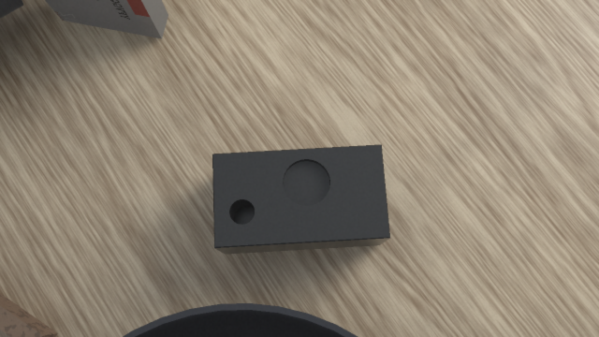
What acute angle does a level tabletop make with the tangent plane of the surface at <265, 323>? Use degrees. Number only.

57

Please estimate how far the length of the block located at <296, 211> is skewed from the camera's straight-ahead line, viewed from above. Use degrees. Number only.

87

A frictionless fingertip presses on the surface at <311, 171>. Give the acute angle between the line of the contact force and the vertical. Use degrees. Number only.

0

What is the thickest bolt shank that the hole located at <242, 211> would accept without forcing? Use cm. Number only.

1

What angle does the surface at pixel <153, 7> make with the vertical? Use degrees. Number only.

0

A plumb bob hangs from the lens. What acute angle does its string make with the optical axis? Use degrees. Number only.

13

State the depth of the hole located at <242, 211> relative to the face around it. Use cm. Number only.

2

